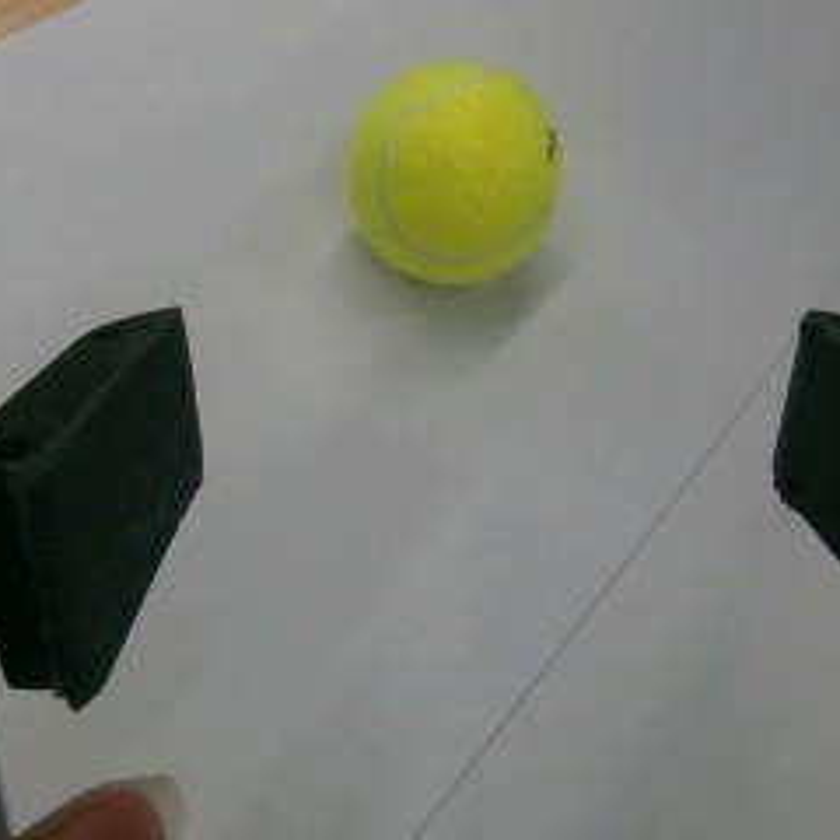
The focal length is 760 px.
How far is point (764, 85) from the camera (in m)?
0.34
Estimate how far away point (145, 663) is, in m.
0.18
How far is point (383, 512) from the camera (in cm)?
21.3
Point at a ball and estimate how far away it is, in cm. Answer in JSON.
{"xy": [453, 169], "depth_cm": 20.7}
